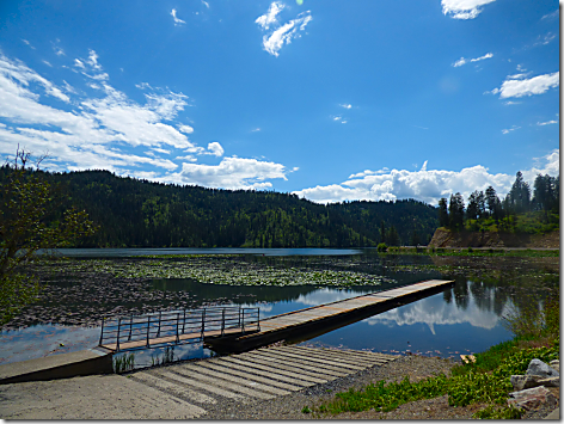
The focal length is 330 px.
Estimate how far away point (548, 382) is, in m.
5.46
